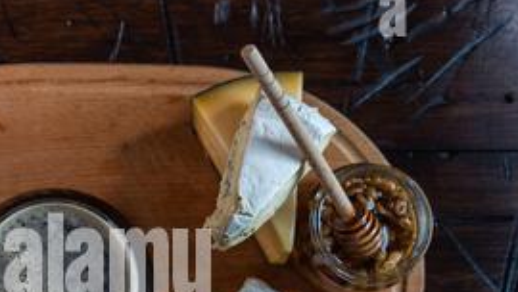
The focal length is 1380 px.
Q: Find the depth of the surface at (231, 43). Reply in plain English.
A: In this image, the depth of the surface at (231, 43) is roughly 77.8 centimeters.
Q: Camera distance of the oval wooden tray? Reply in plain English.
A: Measured from the camera, the oval wooden tray is 75.7 centimeters away.
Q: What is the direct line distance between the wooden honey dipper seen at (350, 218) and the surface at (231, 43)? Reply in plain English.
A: As the crow flies, the wooden honey dipper seen at (350, 218) to the surface at (231, 43) is 13.6 centimeters.
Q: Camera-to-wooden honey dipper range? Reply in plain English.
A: From where the picture was taken, the wooden honey dipper is about 70.5 centimeters away.
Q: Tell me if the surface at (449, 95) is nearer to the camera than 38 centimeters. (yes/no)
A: no
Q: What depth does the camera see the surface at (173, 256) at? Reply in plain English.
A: The depth at the surface at (173, 256) is 75.4 centimeters.
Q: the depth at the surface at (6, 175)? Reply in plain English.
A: The camera's distance to the surface at (6, 175) comes out to 75.7 centimeters.
